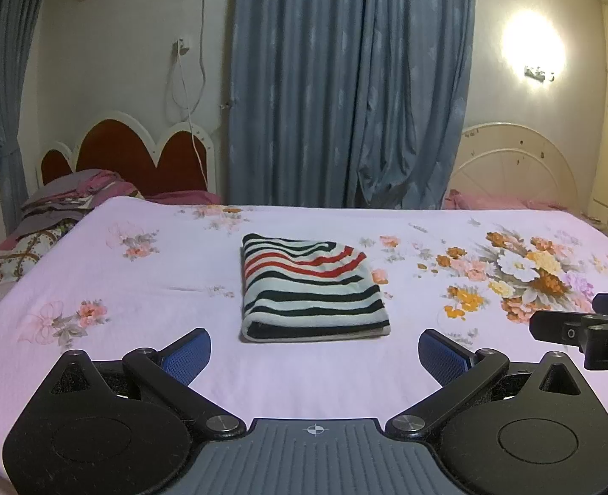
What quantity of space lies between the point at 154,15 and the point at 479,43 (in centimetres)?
221.5

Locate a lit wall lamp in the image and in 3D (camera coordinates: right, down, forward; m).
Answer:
(536,51), at (1.820, -1.585, 1.641)

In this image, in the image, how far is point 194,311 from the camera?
493 mm

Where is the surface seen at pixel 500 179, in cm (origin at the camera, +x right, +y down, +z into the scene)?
(147.8, -52.6, 203.9)

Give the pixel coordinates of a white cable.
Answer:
(188,114)

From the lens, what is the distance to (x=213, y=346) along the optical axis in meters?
0.427

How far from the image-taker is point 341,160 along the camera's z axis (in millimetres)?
1910

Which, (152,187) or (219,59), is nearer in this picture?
(219,59)

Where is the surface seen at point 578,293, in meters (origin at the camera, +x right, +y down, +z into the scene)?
(0.654, 0.106, 0.544)

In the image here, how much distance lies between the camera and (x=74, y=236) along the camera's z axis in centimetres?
65.6

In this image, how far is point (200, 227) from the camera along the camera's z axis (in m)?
0.777

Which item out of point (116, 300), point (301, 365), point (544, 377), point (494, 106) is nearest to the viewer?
point (544, 377)

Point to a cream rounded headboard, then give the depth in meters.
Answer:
(515, 165), 2.005 meters

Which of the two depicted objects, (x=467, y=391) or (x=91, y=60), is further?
(x=91, y=60)

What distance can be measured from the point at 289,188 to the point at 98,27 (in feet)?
6.021

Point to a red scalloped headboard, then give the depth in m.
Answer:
(146, 153), 1.803 m

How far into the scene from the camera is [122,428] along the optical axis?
0.173 feet

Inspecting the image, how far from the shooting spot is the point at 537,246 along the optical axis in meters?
0.765

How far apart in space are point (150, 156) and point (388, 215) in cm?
160.0

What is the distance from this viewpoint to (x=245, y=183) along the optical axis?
1.929m

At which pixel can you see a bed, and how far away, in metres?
(116, 301), 0.488 metres

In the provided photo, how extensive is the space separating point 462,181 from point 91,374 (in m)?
2.347
